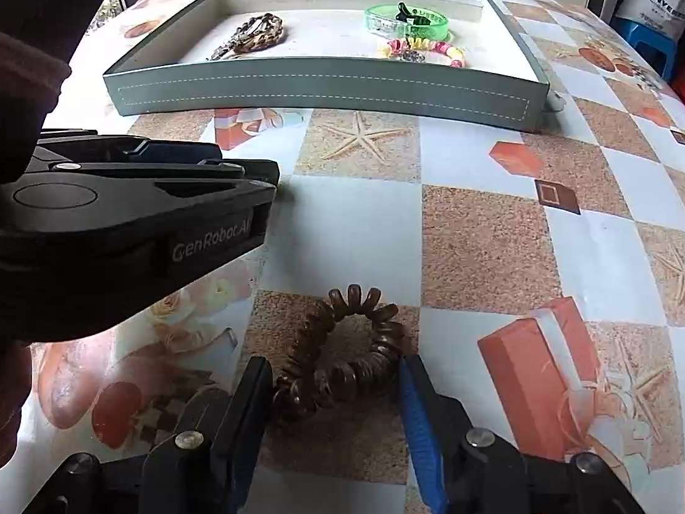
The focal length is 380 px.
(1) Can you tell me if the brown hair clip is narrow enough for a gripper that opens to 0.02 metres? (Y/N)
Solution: N
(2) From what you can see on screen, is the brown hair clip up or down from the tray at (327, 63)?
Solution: down
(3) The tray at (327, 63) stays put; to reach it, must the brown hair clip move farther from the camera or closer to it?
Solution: farther
